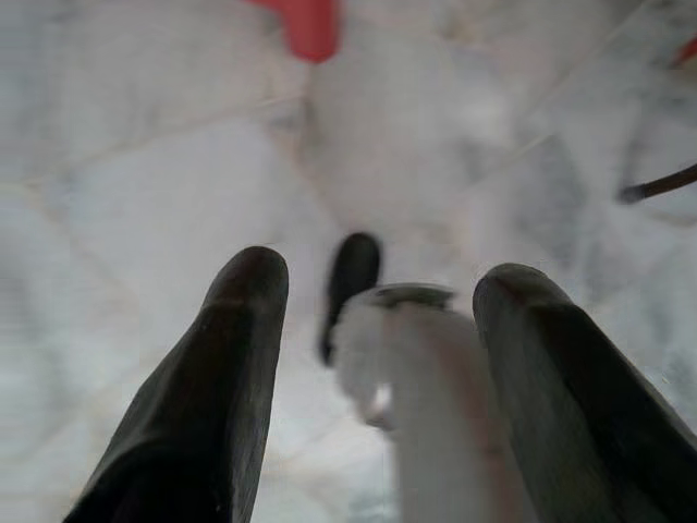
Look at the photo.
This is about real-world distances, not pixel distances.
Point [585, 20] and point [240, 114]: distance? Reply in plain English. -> The straight-line distance between point [585, 20] and point [240, 114] is 25.3 inches.
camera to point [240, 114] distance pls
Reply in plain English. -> The photo places point [240, 114] at a depth of 24.0 inches.
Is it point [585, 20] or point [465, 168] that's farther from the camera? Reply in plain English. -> Given point [585, 20] and point [465, 168], the farther one from the lens is point [585, 20].
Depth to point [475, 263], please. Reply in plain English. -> Measured from the camera, point [475, 263] is 25.9 inches away.
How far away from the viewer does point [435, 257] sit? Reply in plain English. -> Point [435, 257] is at a depth of 25.7 inches.
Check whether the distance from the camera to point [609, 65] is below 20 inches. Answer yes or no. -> No.
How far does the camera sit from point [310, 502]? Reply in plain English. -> Measured from the camera, point [310, 502] is 26.1 inches away.
